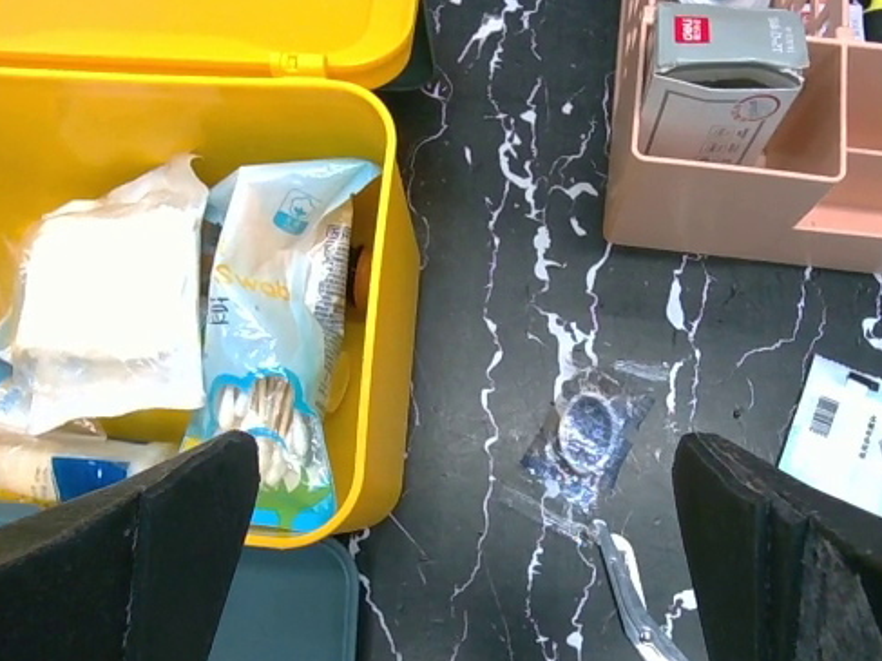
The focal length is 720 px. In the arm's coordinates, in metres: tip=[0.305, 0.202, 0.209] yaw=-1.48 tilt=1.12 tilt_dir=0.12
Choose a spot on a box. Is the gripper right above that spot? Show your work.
Box: pixel (725, 78)
Going straight down, the gripper lands at: (497, 497)
Offset right in the image ≈ 0.088 m
Offset up in the image ≈ 0.145 m
Image right, in the arm's axes = (cos(yaw), sin(yaw)) = (cos(-1.48), sin(-1.48)) = (0.091, -0.996)
Image up, in the arm's axes = (-sin(yaw), cos(yaw)) = (0.996, 0.091)
Move = offset right * image right + offset up * image up = 0.088 * (0.091, -0.996) + 0.145 * (0.996, 0.091) = (0.152, -0.074) m
Goal = tip + move = (0.305, 0.202) + (0.152, -0.074) = (0.457, 0.128) m
Length of the move = sqrt(0.152^2 + (-0.074)^2) = 0.169 m
Lined up (within 0.02 m)? 0.169 >= 0.02, so no
